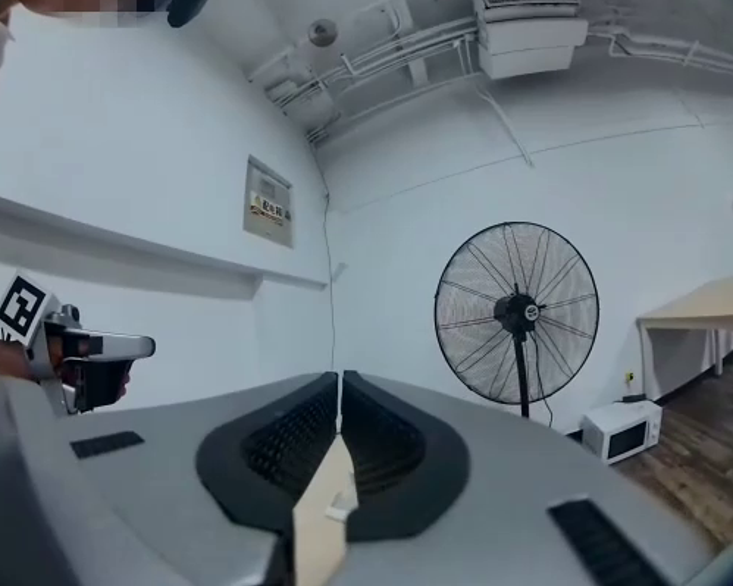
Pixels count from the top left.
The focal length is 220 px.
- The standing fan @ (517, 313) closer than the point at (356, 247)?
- Yes
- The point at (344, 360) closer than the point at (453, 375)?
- No
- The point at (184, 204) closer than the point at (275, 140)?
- Yes
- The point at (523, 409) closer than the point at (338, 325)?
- Yes
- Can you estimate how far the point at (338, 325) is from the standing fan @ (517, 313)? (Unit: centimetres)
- 134 centimeters
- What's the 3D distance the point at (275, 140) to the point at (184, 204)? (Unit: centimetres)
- 108 centimeters
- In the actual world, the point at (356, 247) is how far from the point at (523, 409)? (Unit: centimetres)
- 159 centimeters
